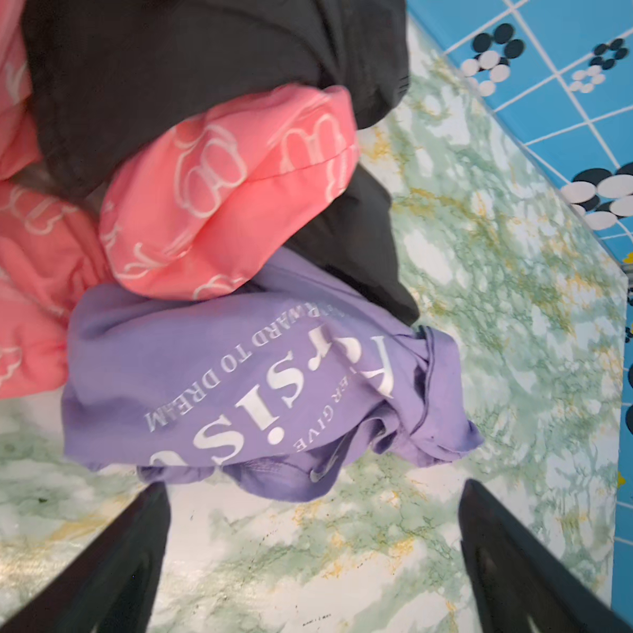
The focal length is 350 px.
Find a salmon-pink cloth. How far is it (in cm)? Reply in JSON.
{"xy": [235, 177], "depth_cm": 17.2}
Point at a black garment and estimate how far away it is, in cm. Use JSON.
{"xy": [133, 64], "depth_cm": 17.6}
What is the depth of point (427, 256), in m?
0.41
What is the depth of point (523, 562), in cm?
6.8
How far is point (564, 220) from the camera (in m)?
0.59
